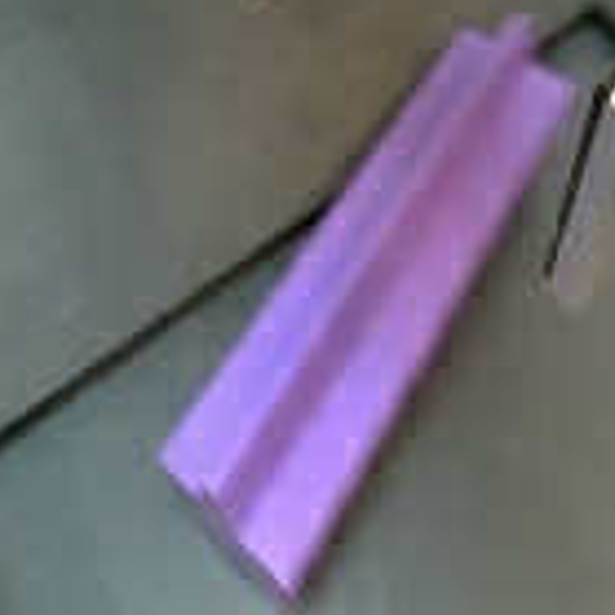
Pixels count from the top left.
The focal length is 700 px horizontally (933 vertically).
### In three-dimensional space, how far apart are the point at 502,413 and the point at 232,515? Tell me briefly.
~3.3 in

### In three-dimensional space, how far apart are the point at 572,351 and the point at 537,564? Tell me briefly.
~2.1 in

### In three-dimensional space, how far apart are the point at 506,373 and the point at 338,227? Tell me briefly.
~2.4 in

